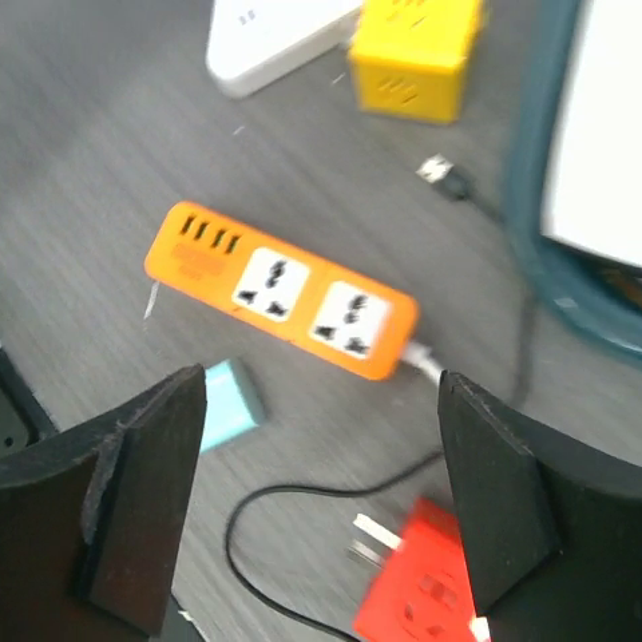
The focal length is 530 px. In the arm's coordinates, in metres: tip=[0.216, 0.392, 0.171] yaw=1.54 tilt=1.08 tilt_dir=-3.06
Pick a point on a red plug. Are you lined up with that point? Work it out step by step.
Red plug: at (417, 601)
Going straight down, the gripper lands at: (378, 404)
Gap right in the picture ≈ 0.023 m
Gap up in the picture ≈ -0.086 m
Picture right, in the arm's axes = (cos(yaw), sin(yaw)) = (cos(1.54), sin(1.54)) = (0.031, 1.000)
Picture up, in the arm's axes = (-sin(yaw), cos(yaw)) = (-1.000, 0.031)
Move = gap right × picture right + gap up × picture up = 0.023 × (0.031, 1.000) + (-0.086) × (-1.000, 0.031) = (0.087, 0.020) m
Goal = tip + move = (0.216, 0.392) + (0.087, 0.020) = (0.303, 0.412) m
Distance to move = √(0.087² + 0.020²) = 0.089 m
Lined up (within 0.02 m)? 0.089 ≥ 0.02, so no
